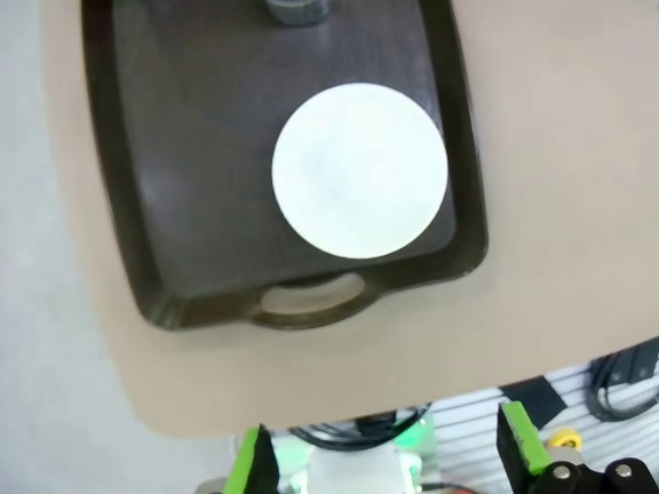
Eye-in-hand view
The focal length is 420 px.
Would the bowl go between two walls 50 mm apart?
no

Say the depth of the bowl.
~261 mm

